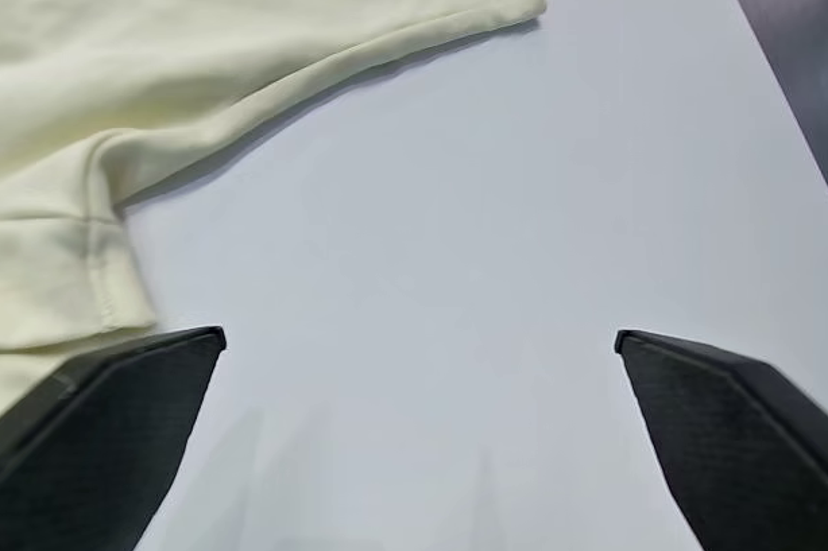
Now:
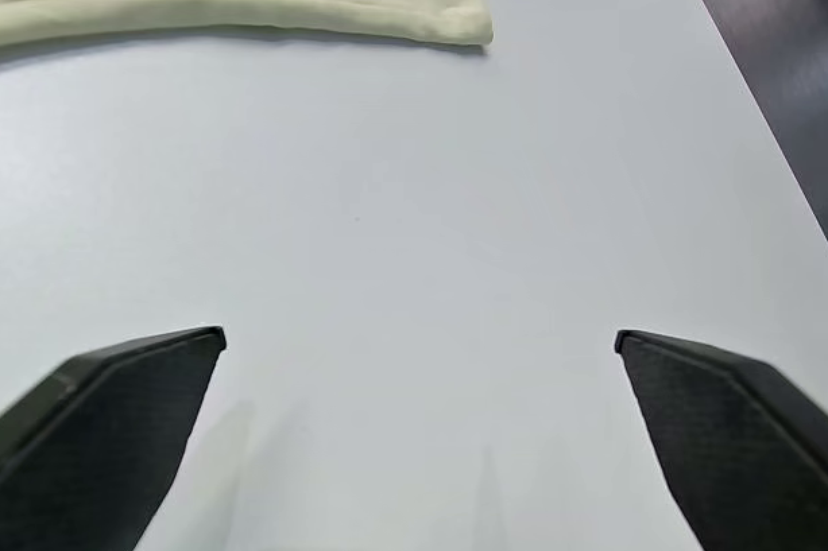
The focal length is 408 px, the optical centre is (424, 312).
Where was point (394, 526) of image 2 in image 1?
[380, 474]
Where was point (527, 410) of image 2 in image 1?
[519, 376]
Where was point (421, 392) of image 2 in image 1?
[413, 351]
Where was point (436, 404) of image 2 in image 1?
[427, 364]
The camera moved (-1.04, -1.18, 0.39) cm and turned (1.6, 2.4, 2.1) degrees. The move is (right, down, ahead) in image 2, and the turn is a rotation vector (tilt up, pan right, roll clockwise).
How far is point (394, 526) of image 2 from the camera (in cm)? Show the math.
In image 1: (380, 474)
Lens distortion: small
With the camera's turn undone = (380, 474) rotated by (-1.6, -2.4, -2.1) degrees = (368, 490)
Disparity in y = 490 − 526 = -36 px
Pixels from centre = 490 − 312 = 178 px
Depth = (focal length × move down − pixels from centre × move ahead) ÷ disparity = (408 × (-1.18) − 178 × 0.39) ÷ (-36) = (-481.44 − 69.42) ÷ (-36) = -550.86 ÷ (-36) = 15.3 cm
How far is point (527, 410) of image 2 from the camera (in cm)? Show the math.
In image 1: (519, 376)
Lens distortion: small
With the camera's turn undone = (519, 376) rotated by (-1.6, -2.4, -2.1) degrees = (504, 384)
Disparity in y = 384 − 410 = -26 px
Pixels from centre = 384 − 312 = 72 px
Depth = (focal length × move down − pixels from centre × move ahead) ÷ disparity = (408 × (-1.18) − 72 × 0.39) ÷ (-26) = (-481.44 − 28.08) ÷ (-26) = -509.52 ÷ (-26) = 19.6 cm
